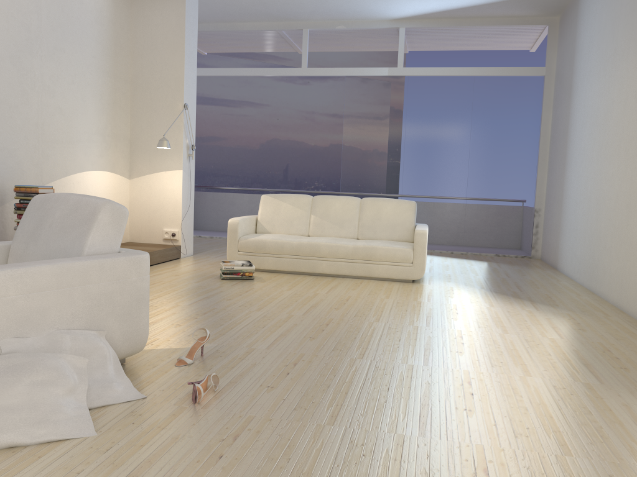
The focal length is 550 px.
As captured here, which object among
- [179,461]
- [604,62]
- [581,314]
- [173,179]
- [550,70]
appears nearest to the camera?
[179,461]

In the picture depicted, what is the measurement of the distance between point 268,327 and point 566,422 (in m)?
1.95

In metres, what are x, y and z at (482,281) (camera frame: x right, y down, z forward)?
(1.79, 0.47, 6.04)

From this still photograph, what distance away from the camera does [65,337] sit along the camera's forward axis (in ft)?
7.66

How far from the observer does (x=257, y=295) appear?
4.71 m

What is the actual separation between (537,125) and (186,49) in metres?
5.18

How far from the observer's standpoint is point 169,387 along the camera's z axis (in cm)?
253

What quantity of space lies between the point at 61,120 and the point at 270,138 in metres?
8.67

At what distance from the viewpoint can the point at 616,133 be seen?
517 cm

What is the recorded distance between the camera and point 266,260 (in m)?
6.00

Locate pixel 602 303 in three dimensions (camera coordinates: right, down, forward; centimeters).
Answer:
(259, 59, 503)

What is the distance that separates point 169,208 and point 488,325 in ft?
14.0

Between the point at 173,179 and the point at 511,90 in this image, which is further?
the point at 511,90

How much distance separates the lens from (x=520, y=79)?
828cm

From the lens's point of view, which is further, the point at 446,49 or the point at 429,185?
the point at 446,49

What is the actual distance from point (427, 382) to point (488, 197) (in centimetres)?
628

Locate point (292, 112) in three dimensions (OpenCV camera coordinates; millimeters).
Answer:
(-666, -3268, 14240)

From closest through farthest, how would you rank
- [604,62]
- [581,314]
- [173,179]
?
[581,314]
[604,62]
[173,179]

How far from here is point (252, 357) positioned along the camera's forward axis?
302 cm

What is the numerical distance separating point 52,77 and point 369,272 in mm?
3708

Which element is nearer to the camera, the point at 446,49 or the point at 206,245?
the point at 206,245

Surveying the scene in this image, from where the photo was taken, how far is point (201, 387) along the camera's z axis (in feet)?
7.71

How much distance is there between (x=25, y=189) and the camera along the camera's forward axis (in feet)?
15.4
